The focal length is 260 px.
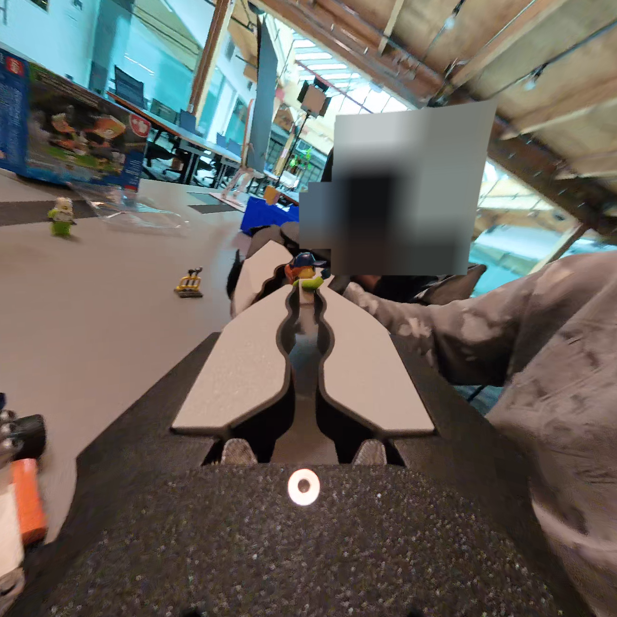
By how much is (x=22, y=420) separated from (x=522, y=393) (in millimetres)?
418

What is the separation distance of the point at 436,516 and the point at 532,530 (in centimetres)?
1.9

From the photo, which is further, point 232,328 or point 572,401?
point 572,401

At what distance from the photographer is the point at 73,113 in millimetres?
373

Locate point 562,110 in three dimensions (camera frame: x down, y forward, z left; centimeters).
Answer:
(-249.5, 326.5, -320.0)

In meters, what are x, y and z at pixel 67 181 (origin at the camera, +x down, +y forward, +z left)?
(-0.198, 0.403, 0.374)

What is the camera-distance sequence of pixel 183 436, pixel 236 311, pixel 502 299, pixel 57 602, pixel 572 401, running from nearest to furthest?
pixel 57 602
pixel 183 436
pixel 236 311
pixel 572 401
pixel 502 299

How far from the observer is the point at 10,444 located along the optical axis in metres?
0.11

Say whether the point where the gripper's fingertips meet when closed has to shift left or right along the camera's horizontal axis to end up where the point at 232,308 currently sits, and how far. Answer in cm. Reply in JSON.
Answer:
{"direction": "left", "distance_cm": 4.8}

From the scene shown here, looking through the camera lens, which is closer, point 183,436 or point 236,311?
point 183,436

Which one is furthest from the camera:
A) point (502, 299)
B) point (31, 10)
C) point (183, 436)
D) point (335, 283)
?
point (31, 10)

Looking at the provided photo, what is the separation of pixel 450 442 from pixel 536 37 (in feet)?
15.56

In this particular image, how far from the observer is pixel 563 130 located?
3.77m

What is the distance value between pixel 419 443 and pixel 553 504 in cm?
28.5

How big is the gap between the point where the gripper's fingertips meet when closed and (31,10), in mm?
6358

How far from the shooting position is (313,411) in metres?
0.27

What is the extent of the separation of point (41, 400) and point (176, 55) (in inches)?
263.13

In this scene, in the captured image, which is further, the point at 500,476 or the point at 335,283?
the point at 335,283

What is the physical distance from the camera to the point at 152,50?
4.48 metres

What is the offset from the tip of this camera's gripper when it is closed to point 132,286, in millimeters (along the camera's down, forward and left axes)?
(-15, 147, 196)

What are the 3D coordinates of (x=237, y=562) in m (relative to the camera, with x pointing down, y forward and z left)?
(0.039, 0.040, 0.011)

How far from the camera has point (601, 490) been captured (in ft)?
0.66

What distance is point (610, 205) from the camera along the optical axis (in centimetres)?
440.7

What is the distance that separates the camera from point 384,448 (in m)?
0.06

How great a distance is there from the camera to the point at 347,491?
0.05 m

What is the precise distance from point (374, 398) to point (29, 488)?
6.05 inches

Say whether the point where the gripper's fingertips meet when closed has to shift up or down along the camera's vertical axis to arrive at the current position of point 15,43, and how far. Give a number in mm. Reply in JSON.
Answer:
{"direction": "up", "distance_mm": 3532}
